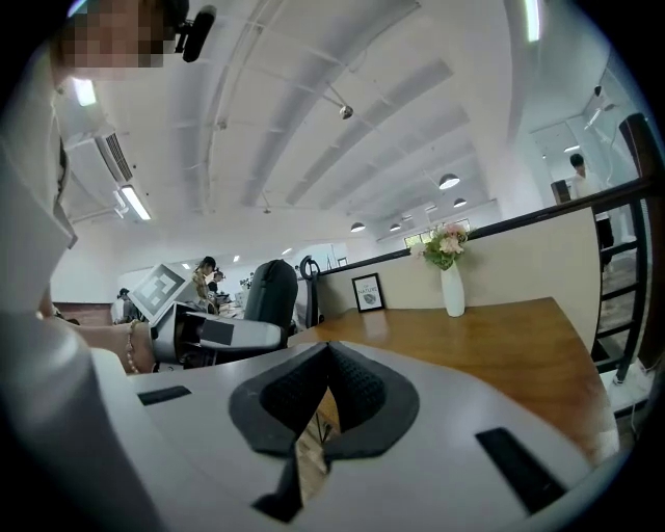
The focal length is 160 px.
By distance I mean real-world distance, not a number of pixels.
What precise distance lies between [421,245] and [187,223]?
5.094 metres

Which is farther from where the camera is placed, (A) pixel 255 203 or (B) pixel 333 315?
(A) pixel 255 203

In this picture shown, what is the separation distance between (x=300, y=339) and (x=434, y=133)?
4.669m

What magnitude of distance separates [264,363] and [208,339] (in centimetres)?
8.5

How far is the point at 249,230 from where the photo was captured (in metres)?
4.223

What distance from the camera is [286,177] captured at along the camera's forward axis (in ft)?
11.872

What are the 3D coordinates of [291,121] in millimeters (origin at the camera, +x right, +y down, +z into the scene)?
(-701, -2511, 2169)

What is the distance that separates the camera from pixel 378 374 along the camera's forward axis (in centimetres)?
6.4

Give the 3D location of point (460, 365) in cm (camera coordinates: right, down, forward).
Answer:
(28.3, 22.4, 24.6)

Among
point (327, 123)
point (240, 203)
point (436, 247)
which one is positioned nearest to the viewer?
point (436, 247)

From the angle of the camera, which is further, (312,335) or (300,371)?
(312,335)

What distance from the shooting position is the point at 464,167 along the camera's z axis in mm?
3573

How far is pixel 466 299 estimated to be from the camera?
0.497m

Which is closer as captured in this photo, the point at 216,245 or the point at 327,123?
the point at 327,123

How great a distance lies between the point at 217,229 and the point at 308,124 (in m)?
3.466

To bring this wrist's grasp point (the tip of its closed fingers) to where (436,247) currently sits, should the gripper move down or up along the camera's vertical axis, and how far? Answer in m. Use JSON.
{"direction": "up", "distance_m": 0.101}

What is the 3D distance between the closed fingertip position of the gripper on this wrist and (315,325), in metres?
0.795

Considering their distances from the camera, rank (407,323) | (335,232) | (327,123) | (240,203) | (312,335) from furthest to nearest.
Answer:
1. (335,232)
2. (240,203)
3. (327,123)
4. (312,335)
5. (407,323)

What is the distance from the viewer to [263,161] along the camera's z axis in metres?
2.920

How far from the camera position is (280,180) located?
143.63 inches

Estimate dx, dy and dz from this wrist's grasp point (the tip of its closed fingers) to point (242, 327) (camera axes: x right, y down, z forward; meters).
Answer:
(-0.074, 0.007, 0.020)

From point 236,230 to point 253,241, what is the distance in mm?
579

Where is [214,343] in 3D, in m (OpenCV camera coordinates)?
(-0.103, 0.072, 0.111)

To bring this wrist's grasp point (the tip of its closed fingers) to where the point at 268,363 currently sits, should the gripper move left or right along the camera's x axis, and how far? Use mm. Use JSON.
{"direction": "left", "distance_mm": 27}

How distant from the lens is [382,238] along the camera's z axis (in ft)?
20.141

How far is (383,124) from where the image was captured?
249.2cm

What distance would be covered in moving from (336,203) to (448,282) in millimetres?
5151
